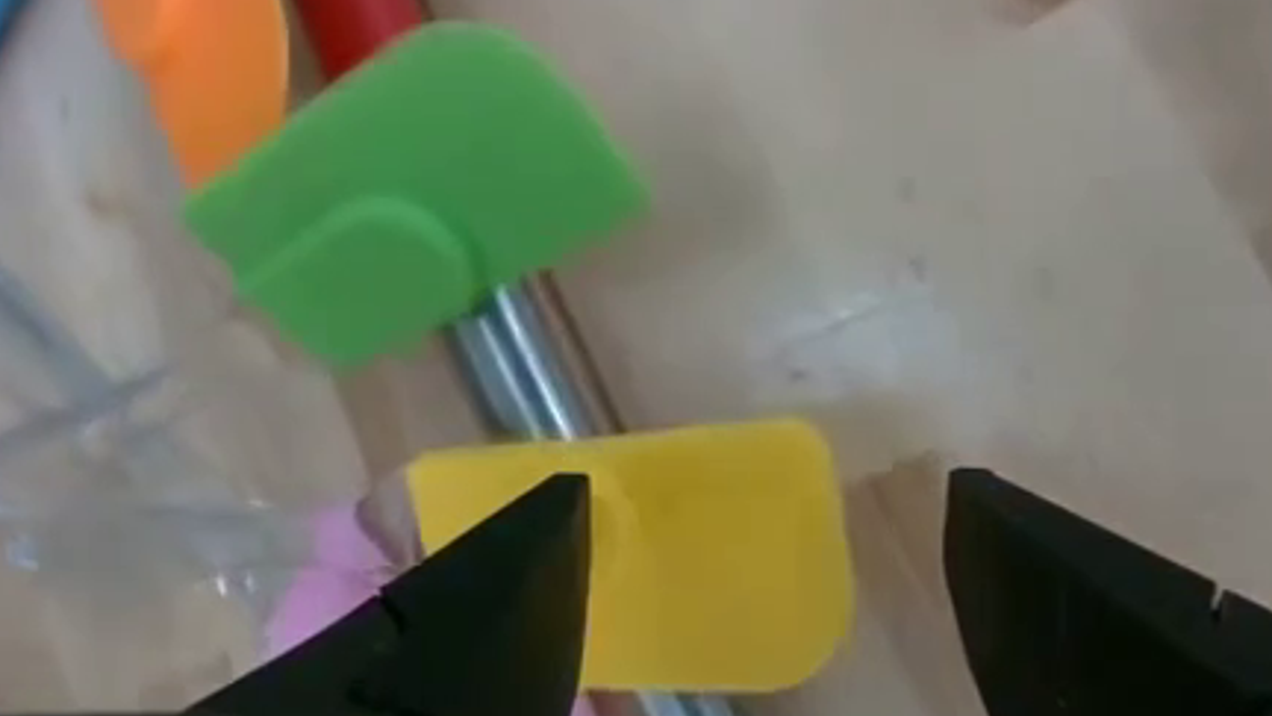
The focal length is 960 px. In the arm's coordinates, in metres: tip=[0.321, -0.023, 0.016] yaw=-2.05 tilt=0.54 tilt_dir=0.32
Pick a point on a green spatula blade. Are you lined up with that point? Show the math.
Green spatula blade: pixel (413, 190)
Spot straight below the gripper: (813, 520)
Error right in the picture ≈ -0.042 m
Error up in the picture ≈ 0.039 m
Picture right, in the arm's axes = (cos(yaw), sin(yaw)) = (cos(-2.05), sin(-2.05)) = (-0.461, -0.887)
Picture up, in the arm's axes = (-sin(yaw), cos(yaw)) = (0.887, -0.461)
Move = error right × picture right + error up × picture up = -0.042 × (-0.461, -0.887) + 0.039 × (0.887, -0.461) = (0.054, 0.019) m
New position = tip + move = (0.321, -0.023) + (0.054, 0.019) = (0.375, -0.004) m
Distance to move = √(0.054² + 0.019²) = 0.057 m
Lined up (within 0.02 m)? 0.057 ≥ 0.02, so no
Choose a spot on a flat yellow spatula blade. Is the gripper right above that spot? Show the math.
Flat yellow spatula blade: pixel (637, 552)
Spot straight below the gripper: (813, 520)
Error right in the picture ≈ -0.021 m
Error up in the picture ≈ -0.004 m
Picture right, in the arm's axes = (cos(yaw), sin(yaw)) = (cos(-2.05), sin(-2.05)) = (-0.461, -0.887)
Picture up, in the arm's axes = (-sin(yaw), cos(yaw)) = (0.887, -0.461)
Move = error right × picture right + error up × picture up = -0.021 × (-0.461, -0.887) + (-0.004) × (0.887, -0.461) = (0.006, 0.020) m
New position = tip + move = (0.321, -0.023) + (0.006, 0.020) = (0.327, -0.003) m
Distance to move = √(0.006² + 0.020²) = 0.021 m
Lined up (within 0.02 m)? 0.021 ≥ 0.02, so no
